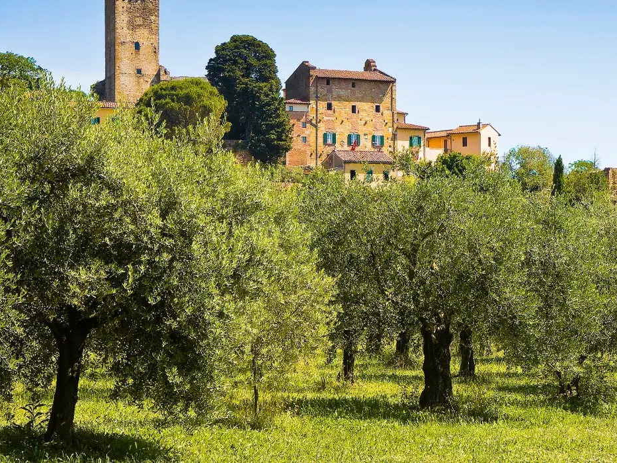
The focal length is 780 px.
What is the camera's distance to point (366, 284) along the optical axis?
2250 cm

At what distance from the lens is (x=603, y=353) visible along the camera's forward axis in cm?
2534

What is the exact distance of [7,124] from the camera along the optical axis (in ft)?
47.8

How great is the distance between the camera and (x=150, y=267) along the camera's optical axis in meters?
14.4

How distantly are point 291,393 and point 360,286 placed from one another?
673 cm

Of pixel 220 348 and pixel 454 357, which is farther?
pixel 454 357

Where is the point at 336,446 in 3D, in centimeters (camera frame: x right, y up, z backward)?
(68, -518, -1878)

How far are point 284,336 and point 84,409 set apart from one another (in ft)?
22.0

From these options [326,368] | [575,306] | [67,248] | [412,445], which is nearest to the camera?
[67,248]

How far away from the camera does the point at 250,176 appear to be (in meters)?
18.2

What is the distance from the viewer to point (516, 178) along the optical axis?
2940 centimetres

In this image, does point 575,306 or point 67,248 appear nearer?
point 67,248

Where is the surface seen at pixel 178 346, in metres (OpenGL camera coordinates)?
(-2.39, -2.14, -14.66)

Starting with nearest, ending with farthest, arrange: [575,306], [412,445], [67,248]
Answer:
[67,248]
[412,445]
[575,306]

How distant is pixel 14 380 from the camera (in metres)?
15.5

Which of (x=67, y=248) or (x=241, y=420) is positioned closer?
(x=67, y=248)

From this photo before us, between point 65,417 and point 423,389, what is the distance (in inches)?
505

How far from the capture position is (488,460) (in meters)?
17.6

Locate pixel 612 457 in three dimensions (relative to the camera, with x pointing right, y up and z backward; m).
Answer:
(7.40, -5.52, -18.43)

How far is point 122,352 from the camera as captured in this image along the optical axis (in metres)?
15.9

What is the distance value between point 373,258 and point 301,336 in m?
3.99

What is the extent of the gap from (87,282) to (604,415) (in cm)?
1765

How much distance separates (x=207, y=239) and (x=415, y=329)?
883 centimetres
